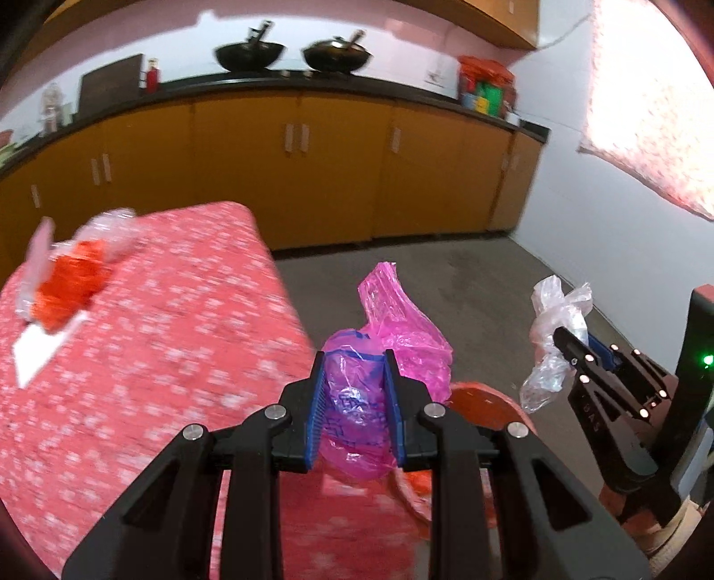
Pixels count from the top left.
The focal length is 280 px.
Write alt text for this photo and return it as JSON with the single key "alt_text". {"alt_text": "A gripper holds a plastic bag beside a patterned tablecloth in a room with a long counter and cupboards."}
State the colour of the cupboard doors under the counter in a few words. Brown
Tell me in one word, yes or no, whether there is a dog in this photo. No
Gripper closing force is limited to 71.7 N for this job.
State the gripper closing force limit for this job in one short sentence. The gripper closing force limit is 71.7 N.
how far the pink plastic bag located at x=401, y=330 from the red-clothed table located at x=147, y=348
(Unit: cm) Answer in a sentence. The straight-line distance between the pink plastic bag located at x=401, y=330 and the red-clothed table located at x=147, y=348 is 21.1 centimetres.
